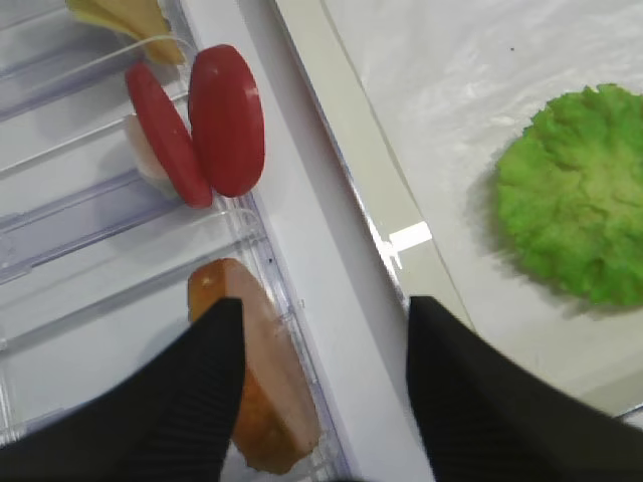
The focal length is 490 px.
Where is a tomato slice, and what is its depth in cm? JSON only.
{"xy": [162, 123], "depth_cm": 24.1}
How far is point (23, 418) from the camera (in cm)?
28.4
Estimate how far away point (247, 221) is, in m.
0.30
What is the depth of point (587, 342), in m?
0.26
